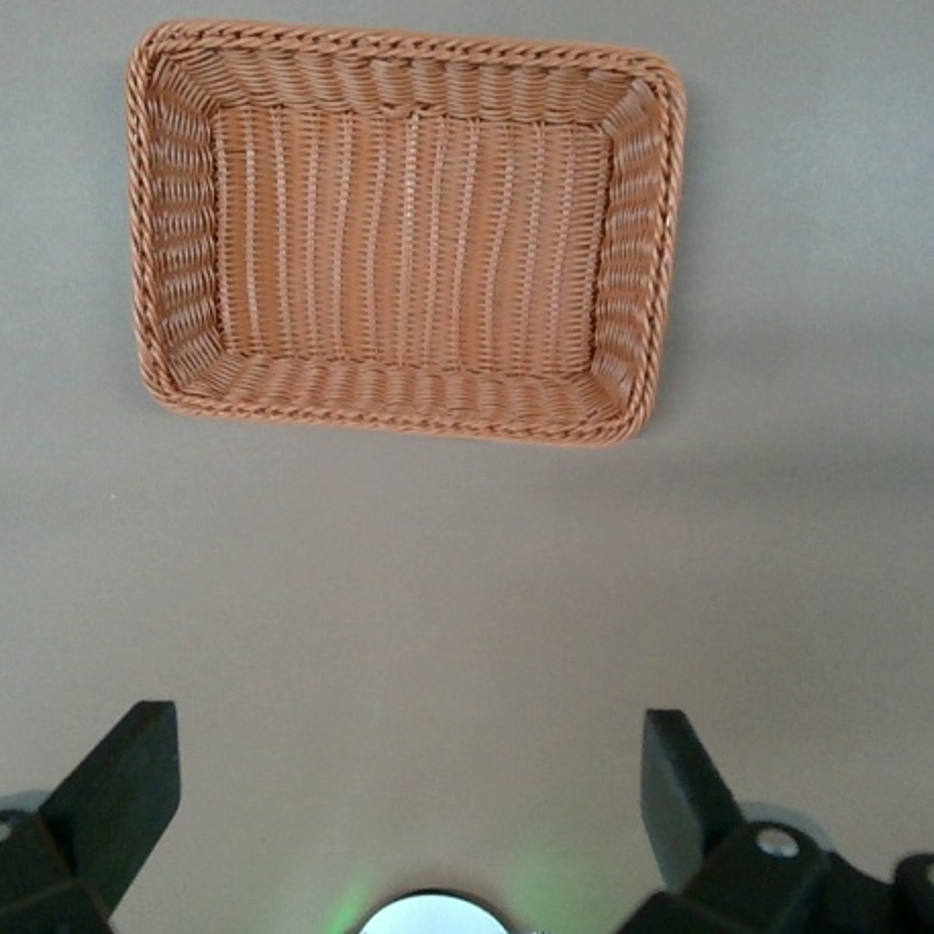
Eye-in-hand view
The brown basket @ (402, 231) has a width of 24.2 centimetres.
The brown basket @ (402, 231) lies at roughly 55.6 centimetres from the camera.
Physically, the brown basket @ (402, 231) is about 34.5 centimetres in length.
